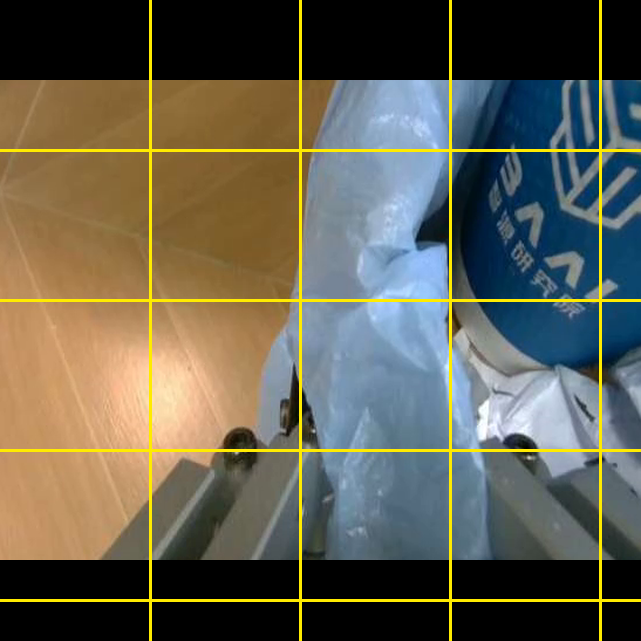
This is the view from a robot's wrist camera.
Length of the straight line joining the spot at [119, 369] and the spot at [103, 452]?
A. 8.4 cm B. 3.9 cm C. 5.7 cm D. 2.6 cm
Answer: A. 8.4 cm
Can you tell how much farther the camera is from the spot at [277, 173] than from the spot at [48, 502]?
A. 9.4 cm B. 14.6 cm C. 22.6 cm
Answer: B. 14.6 cm
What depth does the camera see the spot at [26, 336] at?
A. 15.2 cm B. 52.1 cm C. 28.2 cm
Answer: B. 52.1 cm
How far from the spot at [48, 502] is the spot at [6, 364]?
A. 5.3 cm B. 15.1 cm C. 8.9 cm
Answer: B. 15.1 cm
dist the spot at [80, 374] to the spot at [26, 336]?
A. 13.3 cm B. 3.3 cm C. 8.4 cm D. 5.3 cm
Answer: C. 8.4 cm
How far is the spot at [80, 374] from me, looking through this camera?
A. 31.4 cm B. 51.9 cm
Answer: B. 51.9 cm
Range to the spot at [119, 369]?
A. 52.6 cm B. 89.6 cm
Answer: A. 52.6 cm
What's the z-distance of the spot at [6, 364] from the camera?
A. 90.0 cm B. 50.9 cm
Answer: B. 50.9 cm
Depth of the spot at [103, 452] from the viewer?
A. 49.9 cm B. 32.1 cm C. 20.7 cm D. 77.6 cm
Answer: A. 49.9 cm
